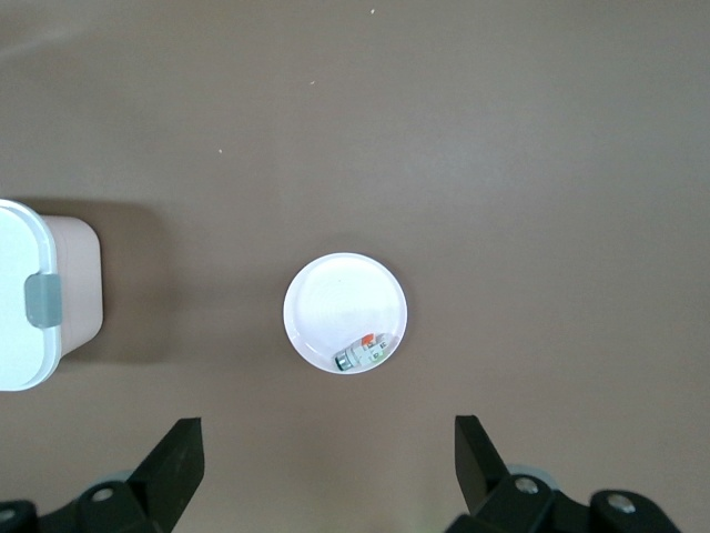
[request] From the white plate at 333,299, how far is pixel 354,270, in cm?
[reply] 5.5 centimeters
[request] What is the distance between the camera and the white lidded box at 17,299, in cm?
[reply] 51.5 centimeters
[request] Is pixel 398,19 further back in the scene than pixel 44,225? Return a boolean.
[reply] True
